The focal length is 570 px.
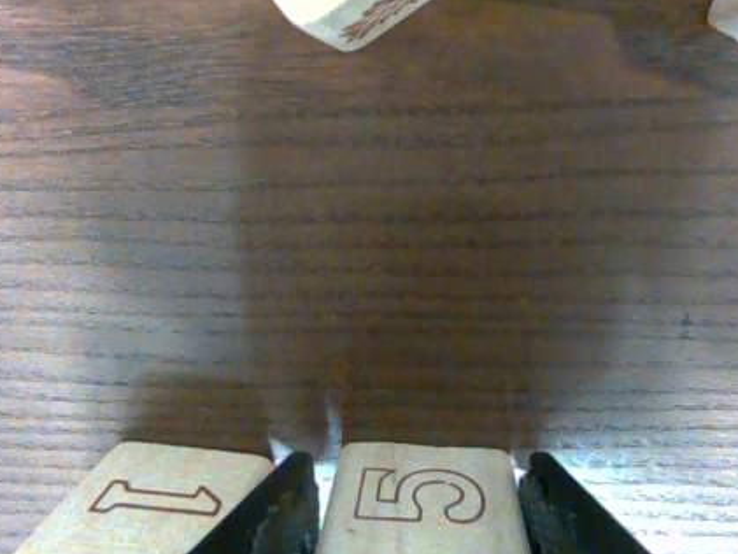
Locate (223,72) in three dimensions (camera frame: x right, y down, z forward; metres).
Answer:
(-0.021, -0.030, 0.086)

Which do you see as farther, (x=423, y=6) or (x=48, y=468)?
(x=48, y=468)

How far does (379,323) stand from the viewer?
0.094 meters

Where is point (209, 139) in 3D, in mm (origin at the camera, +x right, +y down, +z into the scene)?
(-24, -21, 89)

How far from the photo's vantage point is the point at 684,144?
81 millimetres

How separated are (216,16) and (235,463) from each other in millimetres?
72

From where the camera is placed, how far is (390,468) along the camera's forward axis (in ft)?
0.293

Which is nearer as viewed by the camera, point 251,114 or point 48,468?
point 251,114

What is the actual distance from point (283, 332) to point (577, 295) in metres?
0.049

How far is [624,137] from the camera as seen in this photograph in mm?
82

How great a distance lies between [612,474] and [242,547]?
0.066m

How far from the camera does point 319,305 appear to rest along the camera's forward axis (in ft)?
0.310

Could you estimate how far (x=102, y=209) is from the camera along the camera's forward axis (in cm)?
9.4

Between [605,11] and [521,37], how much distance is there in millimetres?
12

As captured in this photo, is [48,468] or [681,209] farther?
[48,468]

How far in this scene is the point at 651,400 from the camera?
0.305 feet

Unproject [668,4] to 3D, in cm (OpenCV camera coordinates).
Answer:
(4.2, -3.8, 7.6)

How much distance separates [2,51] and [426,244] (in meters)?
0.069

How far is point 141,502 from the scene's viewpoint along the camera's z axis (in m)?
0.090

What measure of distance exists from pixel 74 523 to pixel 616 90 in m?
0.101

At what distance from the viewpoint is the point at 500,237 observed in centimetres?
8.8
